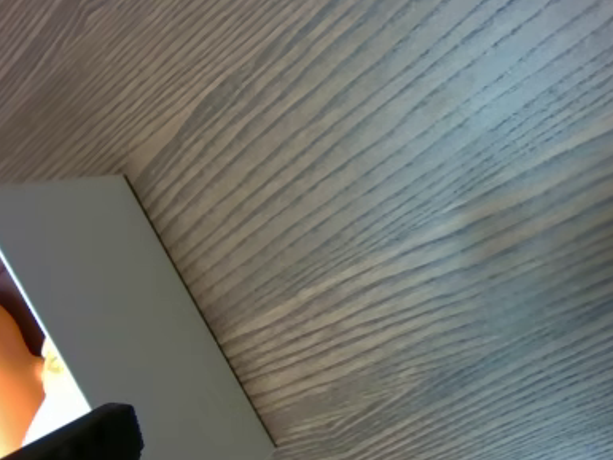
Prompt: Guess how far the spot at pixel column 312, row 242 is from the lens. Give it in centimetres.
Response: 27.8

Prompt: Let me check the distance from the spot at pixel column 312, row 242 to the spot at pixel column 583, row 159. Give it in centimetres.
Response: 13.9

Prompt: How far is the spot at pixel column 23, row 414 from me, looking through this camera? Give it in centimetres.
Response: 34.1

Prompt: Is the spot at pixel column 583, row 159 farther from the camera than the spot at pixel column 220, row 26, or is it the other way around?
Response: spot at pixel column 220, row 26

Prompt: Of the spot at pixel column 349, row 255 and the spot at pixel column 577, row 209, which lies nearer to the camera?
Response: spot at pixel column 577, row 209

